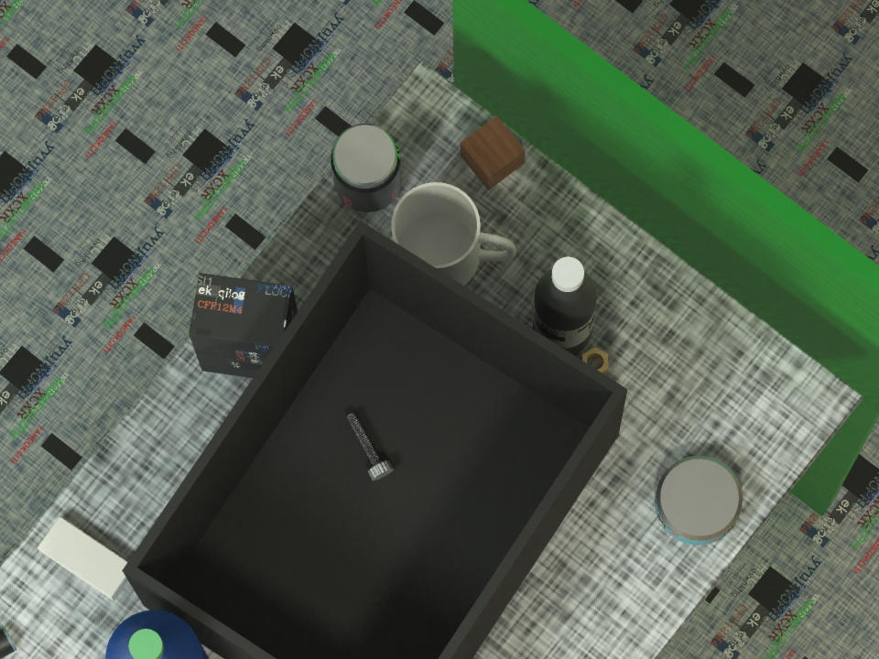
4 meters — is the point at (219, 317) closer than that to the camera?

yes

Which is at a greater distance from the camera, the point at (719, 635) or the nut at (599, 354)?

the point at (719, 635)

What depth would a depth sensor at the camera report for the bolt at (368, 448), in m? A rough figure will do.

3.5 meters

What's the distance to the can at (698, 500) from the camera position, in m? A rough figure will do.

3.5 meters

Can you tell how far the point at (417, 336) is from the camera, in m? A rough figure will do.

3.6 meters

